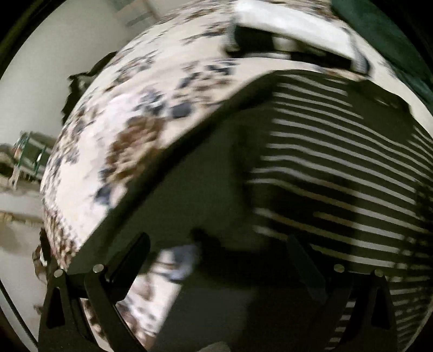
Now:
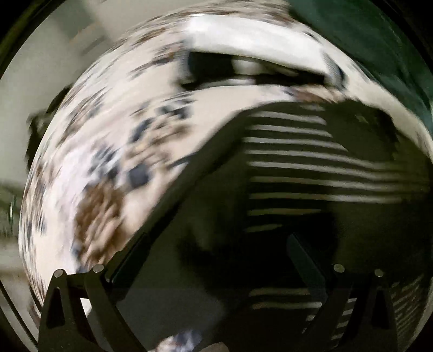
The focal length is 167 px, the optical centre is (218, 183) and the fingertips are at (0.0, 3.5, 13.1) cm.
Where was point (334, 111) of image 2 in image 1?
[355, 88]
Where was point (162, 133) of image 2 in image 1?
[207, 83]
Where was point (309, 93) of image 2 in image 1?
[335, 72]
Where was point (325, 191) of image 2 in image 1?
[339, 144]
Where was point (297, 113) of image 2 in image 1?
[321, 82]
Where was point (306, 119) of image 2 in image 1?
[329, 88]
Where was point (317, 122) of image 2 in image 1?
[338, 92]
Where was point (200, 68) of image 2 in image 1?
[245, 40]
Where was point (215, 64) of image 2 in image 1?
[257, 38]
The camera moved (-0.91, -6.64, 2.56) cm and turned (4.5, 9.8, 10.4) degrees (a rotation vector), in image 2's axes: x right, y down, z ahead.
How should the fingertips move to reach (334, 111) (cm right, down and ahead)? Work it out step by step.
Match in image 1: (355, 88)
Lens distortion: too large to triangulate
Estimated depth ~ 17.8 cm
Right of the camera ~ 16.4 cm
Down from the camera ~ -10.3 cm
Offset = (right, down, depth) - fingertips = (16.4, -10.3, 17.8) - (0.0, 3.5, 13.1) = (16.4, -13.8, 4.7) cm
Between the fingers? no
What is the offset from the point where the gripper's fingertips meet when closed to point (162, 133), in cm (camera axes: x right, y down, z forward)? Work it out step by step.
Match in image 1: (207, 83)
Lens distortion: too large to triangulate
Estimated depth ~ 21.6 cm
Right of the camera ~ -7.9 cm
Down from the camera ~ -7.0 cm
Offset = (right, down, depth) - fingertips = (-7.9, -7.0, 21.6) - (0.0, 3.5, 13.1) = (-7.9, -10.5, 8.5) cm
Between the fingers? no
